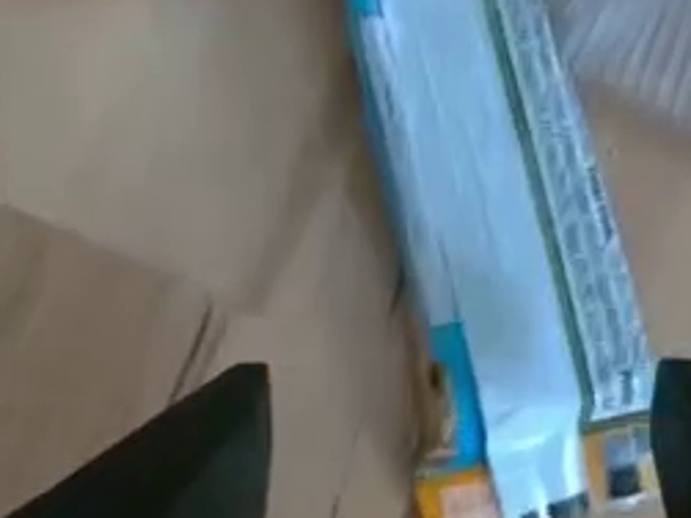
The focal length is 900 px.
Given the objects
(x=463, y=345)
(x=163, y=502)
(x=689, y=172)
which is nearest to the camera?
(x=163, y=502)

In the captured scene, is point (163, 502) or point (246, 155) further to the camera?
point (246, 155)

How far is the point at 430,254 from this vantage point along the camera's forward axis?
0.129 m

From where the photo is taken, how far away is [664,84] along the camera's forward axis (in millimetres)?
158

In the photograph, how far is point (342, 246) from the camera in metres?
0.143

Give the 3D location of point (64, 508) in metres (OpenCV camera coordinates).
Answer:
(-0.022, 0.019, 0.070)

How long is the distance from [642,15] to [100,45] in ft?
0.315

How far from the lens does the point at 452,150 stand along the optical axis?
0.430 ft

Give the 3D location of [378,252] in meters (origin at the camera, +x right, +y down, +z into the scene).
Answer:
(0.005, -0.001, 0.144)

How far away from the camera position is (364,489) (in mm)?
135

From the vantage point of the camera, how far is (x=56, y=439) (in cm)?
13.1

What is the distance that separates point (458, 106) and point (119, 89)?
2.17 inches

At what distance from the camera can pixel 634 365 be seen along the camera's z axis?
0.424 feet

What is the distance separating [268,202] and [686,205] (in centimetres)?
7.2

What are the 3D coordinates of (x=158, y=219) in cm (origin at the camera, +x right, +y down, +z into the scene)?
(-2.9, -0.6, 14.1)

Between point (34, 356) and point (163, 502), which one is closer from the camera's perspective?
point (163, 502)

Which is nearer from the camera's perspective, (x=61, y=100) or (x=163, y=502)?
(x=163, y=502)

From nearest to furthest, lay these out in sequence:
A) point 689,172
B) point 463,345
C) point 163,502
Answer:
point 163,502 < point 463,345 < point 689,172

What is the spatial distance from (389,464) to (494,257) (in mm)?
35

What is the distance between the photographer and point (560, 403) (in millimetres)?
127

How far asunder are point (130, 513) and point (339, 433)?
0.070 metres

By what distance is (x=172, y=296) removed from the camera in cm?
13.8
